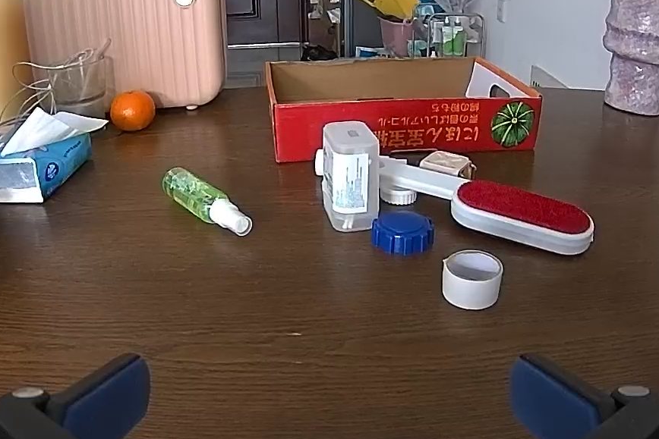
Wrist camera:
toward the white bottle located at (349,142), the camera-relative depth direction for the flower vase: closer
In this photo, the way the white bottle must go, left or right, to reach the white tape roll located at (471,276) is right.
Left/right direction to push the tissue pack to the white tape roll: right.
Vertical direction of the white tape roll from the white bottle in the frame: down
